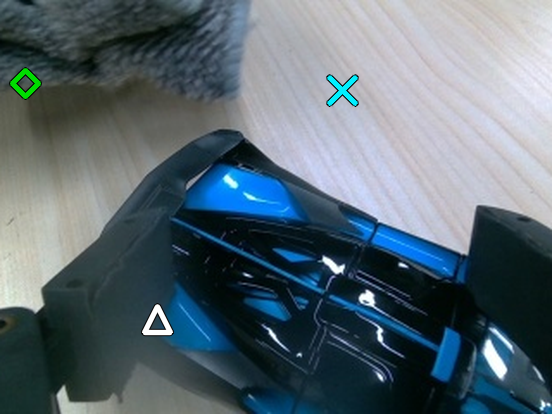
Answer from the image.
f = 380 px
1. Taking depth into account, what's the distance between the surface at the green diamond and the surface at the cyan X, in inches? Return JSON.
{"value_in": 4.8}
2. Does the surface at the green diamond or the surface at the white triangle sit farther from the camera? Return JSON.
{"value": "surface at the green diamond"}
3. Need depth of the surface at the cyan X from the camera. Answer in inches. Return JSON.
{"value_in": 6.6}
